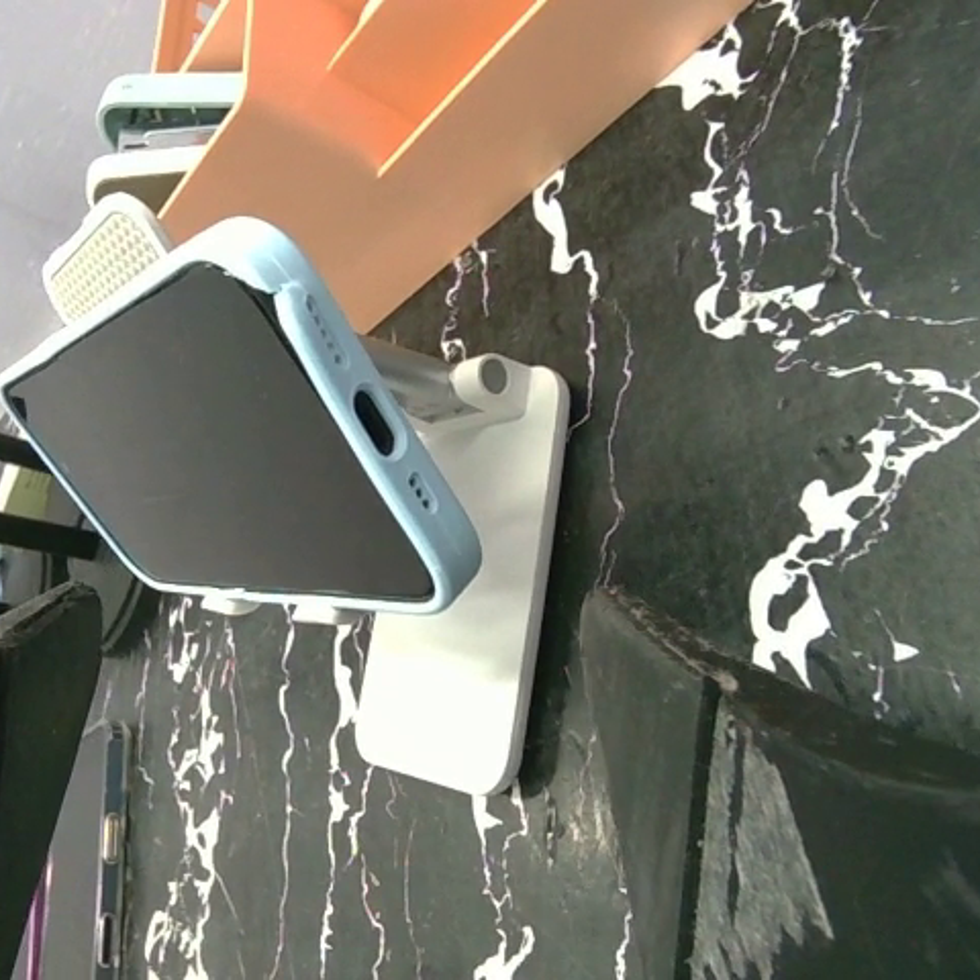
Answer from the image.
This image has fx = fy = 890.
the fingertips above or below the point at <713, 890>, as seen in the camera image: above
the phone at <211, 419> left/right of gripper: left
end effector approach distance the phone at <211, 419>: 3.5 centimetres
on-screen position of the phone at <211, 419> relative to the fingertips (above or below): above
